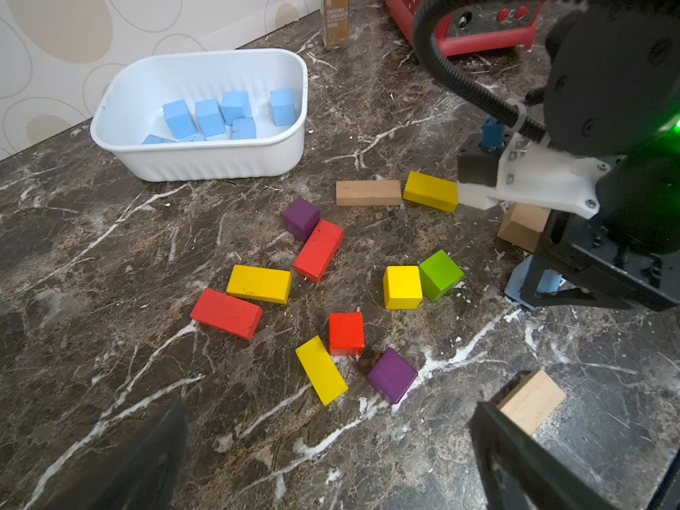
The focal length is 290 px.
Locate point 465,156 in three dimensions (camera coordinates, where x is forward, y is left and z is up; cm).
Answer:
(22.0, -9.5, 7.0)

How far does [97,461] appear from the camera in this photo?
22.6 cm

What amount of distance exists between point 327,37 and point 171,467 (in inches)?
21.74

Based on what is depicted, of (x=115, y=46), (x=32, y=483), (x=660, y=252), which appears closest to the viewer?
(x=660, y=252)

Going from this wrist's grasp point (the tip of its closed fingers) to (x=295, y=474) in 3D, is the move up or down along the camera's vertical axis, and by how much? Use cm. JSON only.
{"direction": "down", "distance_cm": 11.2}

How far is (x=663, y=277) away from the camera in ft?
0.56

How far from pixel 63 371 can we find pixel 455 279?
14.67 inches

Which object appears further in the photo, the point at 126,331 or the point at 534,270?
the point at 126,331

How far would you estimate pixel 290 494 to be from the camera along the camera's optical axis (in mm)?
219

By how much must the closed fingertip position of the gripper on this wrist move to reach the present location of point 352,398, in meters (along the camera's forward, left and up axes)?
(0.153, -0.014, -0.066)

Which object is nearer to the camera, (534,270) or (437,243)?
(534,270)

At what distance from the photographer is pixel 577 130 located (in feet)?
0.42

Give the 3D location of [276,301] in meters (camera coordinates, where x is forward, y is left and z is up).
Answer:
(0.281, 0.063, -0.043)

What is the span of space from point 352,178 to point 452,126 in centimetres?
16.4

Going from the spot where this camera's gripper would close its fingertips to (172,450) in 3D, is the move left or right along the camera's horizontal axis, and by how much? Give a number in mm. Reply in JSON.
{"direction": "left", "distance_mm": 47}

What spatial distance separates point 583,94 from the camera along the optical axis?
123 mm

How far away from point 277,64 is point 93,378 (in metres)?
0.40

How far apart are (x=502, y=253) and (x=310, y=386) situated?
237 millimetres

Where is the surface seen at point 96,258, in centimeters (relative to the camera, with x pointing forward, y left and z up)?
(30.9, 27.3, -0.3)

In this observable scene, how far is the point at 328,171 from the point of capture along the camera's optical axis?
1.195 feet

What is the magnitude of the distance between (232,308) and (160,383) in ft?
0.29

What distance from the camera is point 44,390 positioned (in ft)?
0.82

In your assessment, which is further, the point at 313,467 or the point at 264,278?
the point at 264,278

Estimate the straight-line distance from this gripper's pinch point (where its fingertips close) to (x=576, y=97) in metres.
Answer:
0.16

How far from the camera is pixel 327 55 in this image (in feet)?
1.57

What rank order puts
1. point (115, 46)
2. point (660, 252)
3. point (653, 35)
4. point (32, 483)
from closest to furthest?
point (653, 35) < point (660, 252) < point (32, 483) < point (115, 46)

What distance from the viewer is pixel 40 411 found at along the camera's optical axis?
242mm
